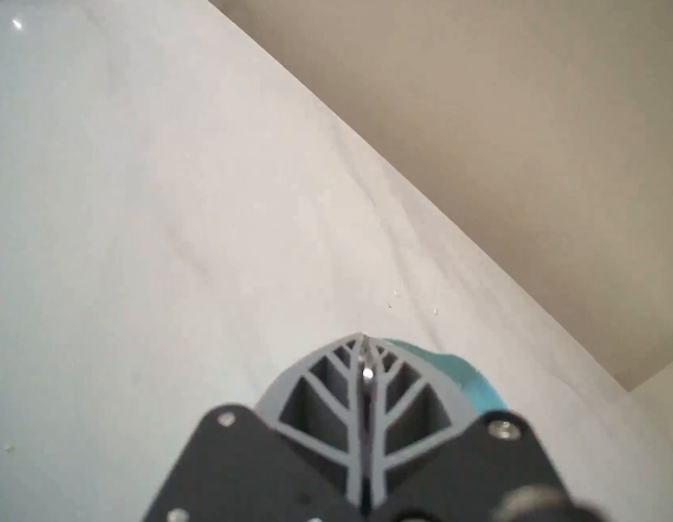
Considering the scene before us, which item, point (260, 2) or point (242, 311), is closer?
point (242, 311)

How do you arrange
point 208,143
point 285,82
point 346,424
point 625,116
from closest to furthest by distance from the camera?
1. point 346,424
2. point 208,143
3. point 285,82
4. point 625,116

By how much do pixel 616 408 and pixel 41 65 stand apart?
109.9cm

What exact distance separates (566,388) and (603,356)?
74.2 cm

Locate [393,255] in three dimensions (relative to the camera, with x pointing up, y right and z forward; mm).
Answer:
(5, 70, 480)

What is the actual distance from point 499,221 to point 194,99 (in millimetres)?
842

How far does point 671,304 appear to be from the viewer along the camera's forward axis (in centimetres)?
104.8

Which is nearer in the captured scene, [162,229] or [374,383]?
[374,383]

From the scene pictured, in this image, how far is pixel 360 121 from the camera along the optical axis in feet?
3.067

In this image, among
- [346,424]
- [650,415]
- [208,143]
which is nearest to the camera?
[346,424]

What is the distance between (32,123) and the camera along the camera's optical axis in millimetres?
222

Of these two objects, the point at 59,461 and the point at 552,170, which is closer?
the point at 59,461

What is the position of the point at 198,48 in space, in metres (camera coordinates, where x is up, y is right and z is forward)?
(0.295, -0.196, 0.517)

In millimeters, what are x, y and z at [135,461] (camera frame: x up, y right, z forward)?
(-79, -79, 148)

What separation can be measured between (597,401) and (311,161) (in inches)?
27.64

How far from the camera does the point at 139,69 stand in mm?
362

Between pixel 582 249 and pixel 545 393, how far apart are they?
65.9cm

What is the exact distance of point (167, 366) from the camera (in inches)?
7.37

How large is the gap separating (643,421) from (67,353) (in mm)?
1258

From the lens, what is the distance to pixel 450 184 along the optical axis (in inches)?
38.43

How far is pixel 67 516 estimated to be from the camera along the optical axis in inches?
4.62

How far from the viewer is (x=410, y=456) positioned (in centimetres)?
7.0

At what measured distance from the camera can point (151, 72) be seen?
0.375 m
